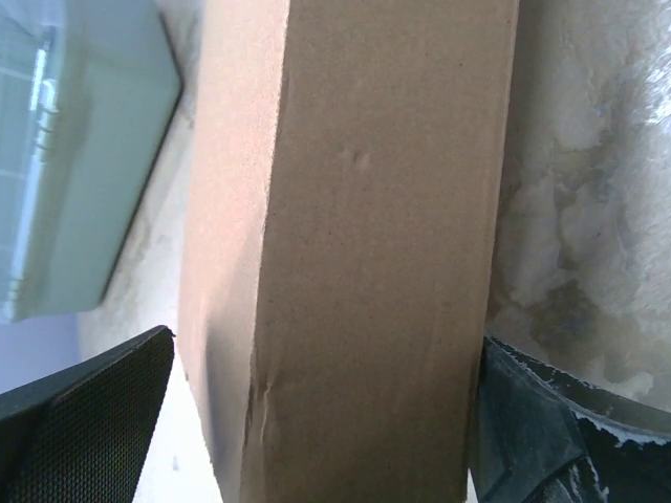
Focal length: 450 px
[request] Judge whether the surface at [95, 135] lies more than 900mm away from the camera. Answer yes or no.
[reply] No
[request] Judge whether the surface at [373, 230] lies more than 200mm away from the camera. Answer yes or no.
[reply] No
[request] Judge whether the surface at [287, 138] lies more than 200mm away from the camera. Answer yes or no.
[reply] No
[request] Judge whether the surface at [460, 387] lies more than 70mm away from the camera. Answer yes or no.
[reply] Yes
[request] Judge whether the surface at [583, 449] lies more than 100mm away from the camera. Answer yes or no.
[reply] No
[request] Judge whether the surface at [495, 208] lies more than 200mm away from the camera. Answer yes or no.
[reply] No
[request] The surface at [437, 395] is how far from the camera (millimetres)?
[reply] 118mm
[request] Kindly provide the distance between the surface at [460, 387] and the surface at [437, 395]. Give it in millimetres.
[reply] 7mm
